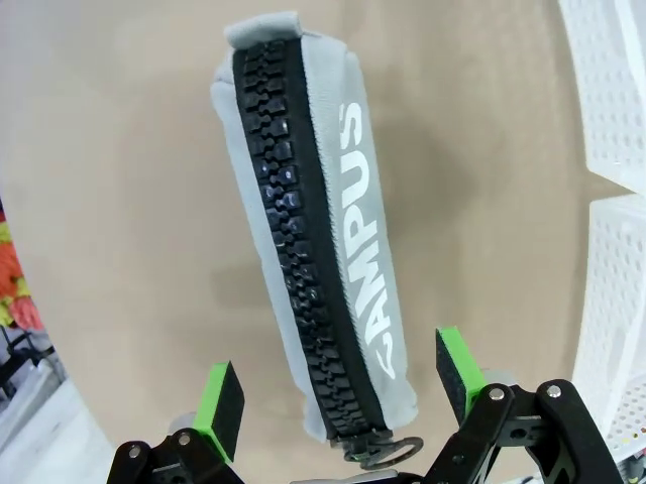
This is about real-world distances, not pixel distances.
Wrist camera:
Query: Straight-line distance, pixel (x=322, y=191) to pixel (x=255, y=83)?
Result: Roughly 44 millimeters.
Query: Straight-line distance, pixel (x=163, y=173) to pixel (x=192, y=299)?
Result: Roughly 85 millimeters.
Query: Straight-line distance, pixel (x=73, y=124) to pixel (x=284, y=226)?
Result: Roughly 193 millimeters.
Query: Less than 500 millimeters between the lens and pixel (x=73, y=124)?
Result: Yep.
